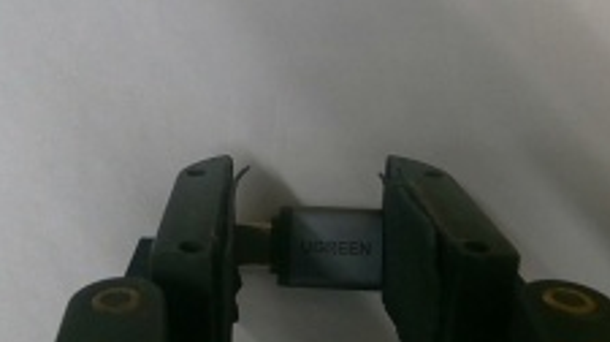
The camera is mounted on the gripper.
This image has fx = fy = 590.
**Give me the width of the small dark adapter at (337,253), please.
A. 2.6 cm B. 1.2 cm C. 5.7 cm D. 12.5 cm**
B.

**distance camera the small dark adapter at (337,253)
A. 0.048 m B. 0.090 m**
B.

